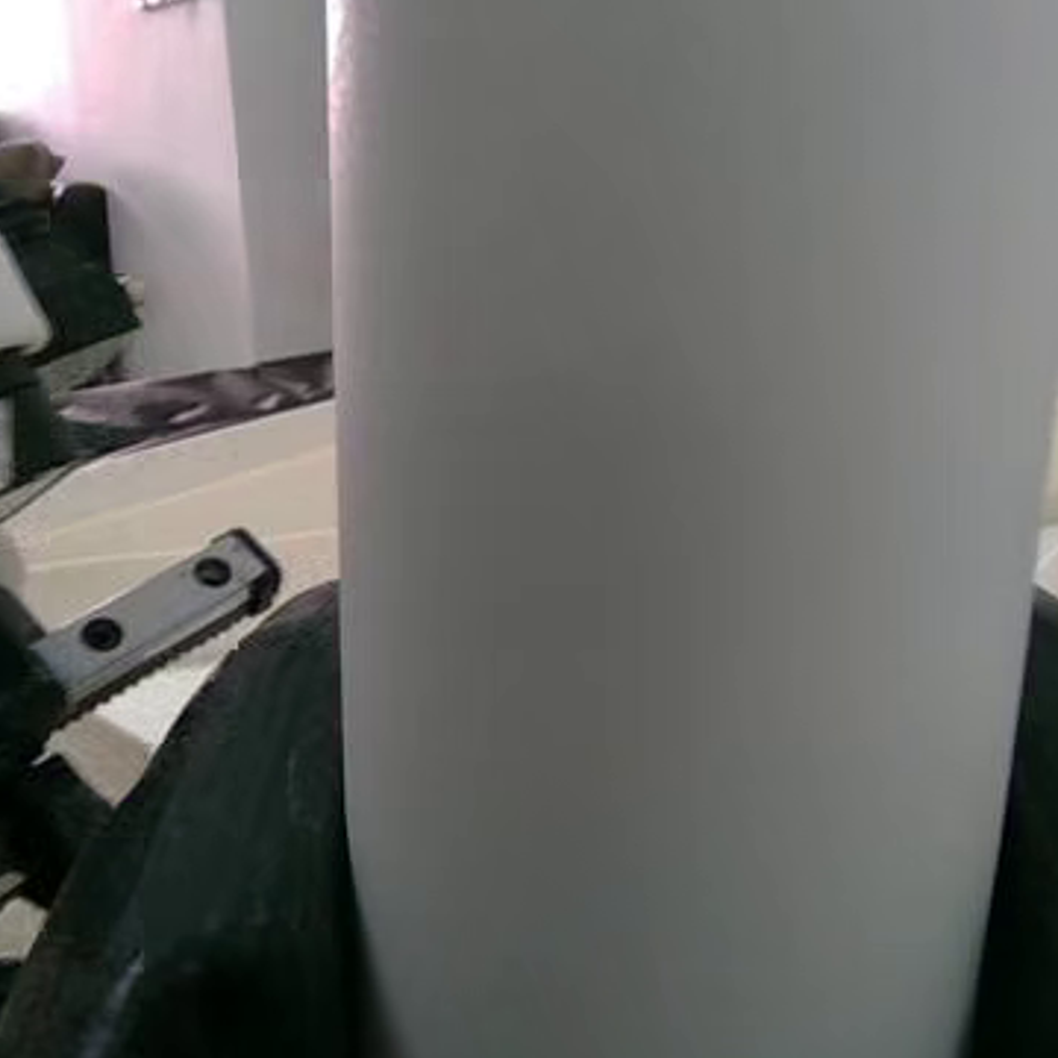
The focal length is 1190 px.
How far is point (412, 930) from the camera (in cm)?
6.1
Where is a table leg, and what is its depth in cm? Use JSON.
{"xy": [727, 512], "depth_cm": 5.6}
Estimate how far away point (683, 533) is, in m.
0.06
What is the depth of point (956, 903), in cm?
6.1
